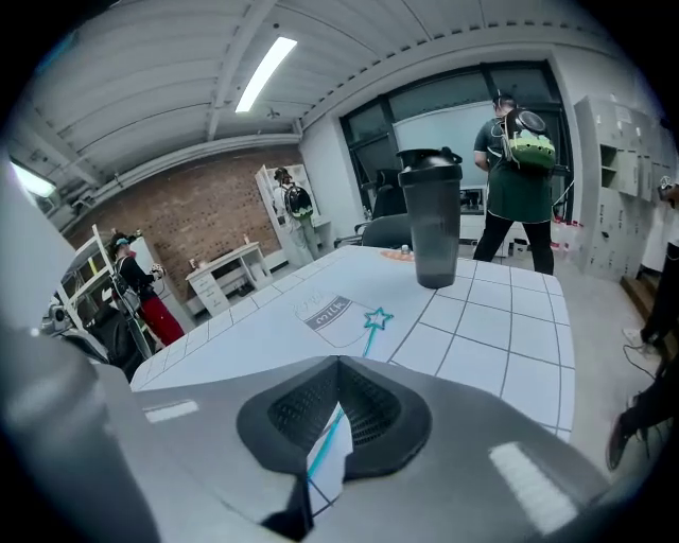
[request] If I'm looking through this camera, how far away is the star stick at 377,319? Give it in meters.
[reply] 0.229 m
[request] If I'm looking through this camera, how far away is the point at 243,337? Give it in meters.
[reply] 0.270 m
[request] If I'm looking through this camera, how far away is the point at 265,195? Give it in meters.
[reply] 2.668 m
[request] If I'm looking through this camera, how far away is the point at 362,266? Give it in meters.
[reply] 0.401 m
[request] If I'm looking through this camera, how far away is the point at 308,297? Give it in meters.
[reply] 0.338 m
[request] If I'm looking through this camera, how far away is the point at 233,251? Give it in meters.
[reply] 2.389 m
